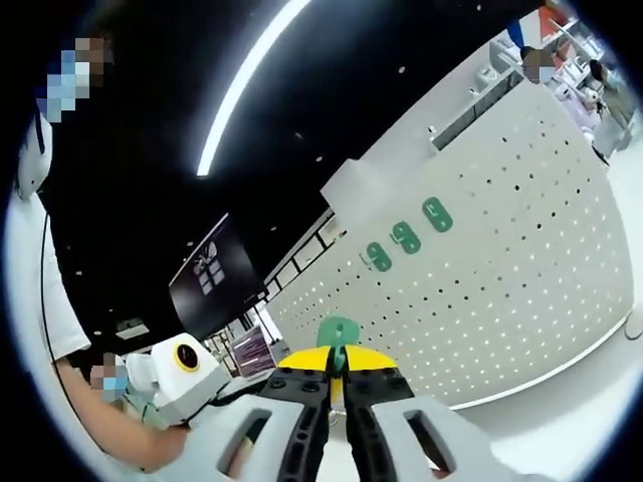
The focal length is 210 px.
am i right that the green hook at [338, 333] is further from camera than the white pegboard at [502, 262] no
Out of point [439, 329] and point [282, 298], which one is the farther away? point [282, 298]
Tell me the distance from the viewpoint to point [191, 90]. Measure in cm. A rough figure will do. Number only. 114
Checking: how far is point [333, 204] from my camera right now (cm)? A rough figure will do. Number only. 320
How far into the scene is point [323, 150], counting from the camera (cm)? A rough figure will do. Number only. 267
